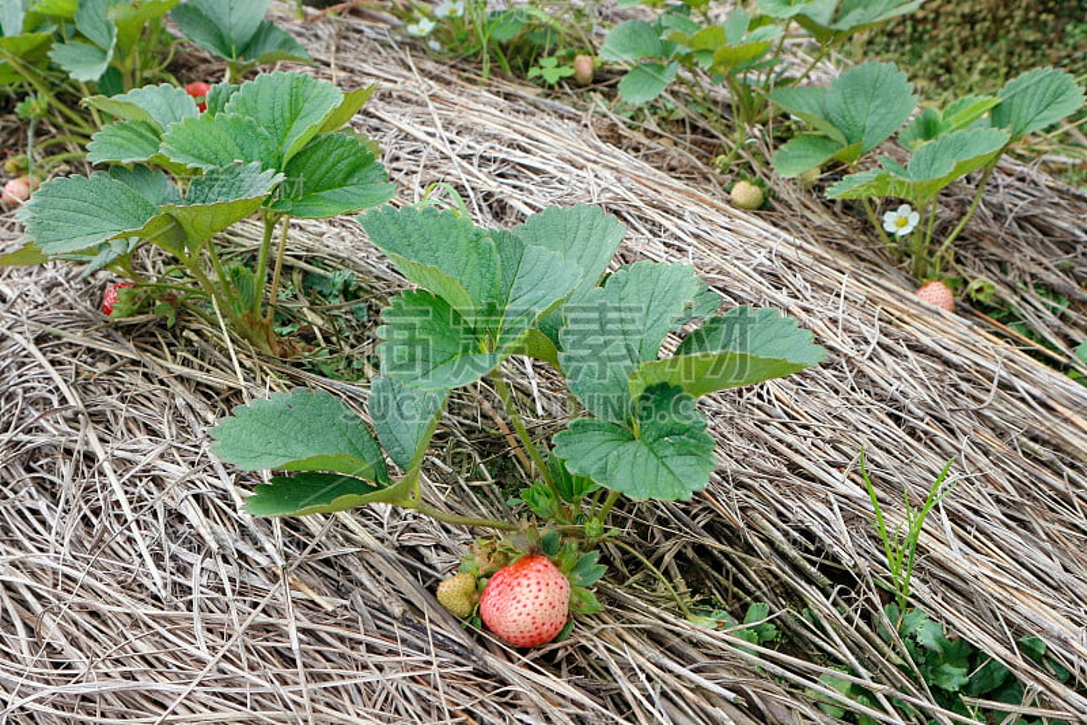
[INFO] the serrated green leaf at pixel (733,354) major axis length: 6.4cm
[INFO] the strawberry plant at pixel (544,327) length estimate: 21.4cm
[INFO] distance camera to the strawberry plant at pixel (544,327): 43.3cm
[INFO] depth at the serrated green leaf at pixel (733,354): 37.4cm
